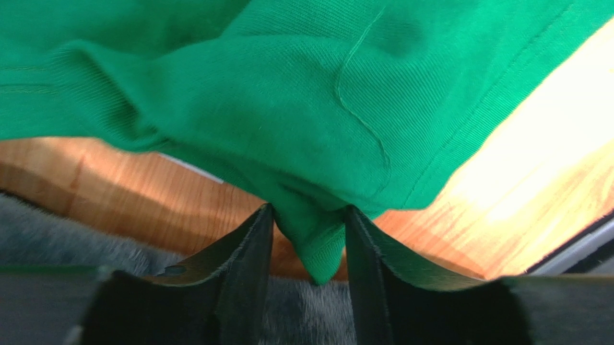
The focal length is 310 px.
The cloth seen at (43, 240) right or left of gripper? Answer: left
Would a person carrying the cloth seen at (43, 240) over to the green t-shirt seen at (329, 99) have to move it toward the right or the left side of the photo? Answer: right
Compared with the cloth seen at (43, 240), is the green t-shirt seen at (329, 99) down or up in the picture? Answer: up
Is 41 millimetres of forward travel too little to carry the fingertips to the point where they line up with the green t-shirt seen at (329, 99)? Answer: no
